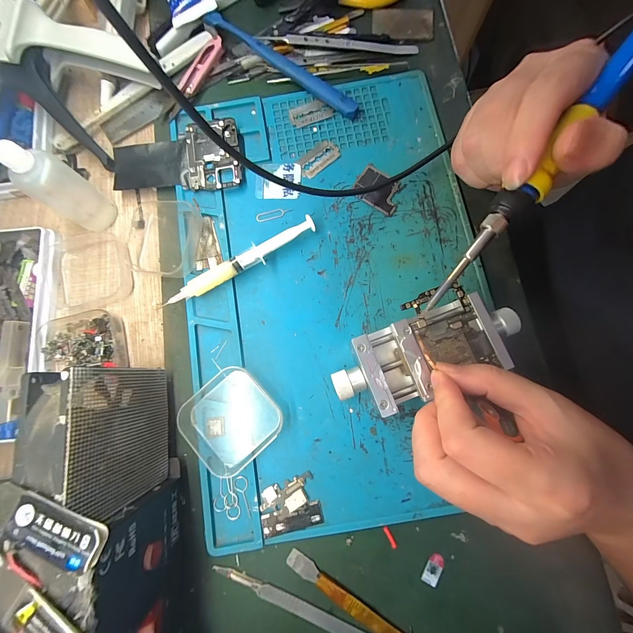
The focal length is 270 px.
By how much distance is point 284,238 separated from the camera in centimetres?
22.5

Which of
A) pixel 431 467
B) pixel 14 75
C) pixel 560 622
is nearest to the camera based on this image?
pixel 431 467

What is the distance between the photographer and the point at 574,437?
0.448 ft

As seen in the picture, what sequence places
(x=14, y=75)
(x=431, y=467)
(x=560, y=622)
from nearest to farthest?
(x=431, y=467) < (x=560, y=622) < (x=14, y=75)

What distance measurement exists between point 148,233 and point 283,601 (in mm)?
308

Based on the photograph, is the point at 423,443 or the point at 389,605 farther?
the point at 389,605

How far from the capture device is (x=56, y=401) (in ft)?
0.465

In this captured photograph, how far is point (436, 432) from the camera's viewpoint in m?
0.151

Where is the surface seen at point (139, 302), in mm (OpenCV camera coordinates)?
(-153, -12, 236)

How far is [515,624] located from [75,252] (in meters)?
0.446

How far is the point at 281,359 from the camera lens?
0.722ft

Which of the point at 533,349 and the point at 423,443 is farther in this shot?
the point at 533,349

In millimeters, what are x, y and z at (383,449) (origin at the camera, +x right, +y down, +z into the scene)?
(50, 100, 206)

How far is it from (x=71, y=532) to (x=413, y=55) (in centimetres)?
42.9

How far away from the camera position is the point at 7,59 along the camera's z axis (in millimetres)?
218

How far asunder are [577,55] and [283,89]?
0.225 metres

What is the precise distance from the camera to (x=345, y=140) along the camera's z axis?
9.96 inches

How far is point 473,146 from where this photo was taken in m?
0.170

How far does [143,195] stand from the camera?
0.820 ft

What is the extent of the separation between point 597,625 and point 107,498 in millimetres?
320

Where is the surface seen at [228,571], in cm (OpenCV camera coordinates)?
(-6.3, 18.2, 19.4)

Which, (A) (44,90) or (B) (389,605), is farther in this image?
(A) (44,90)

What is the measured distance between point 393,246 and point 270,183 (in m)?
0.123
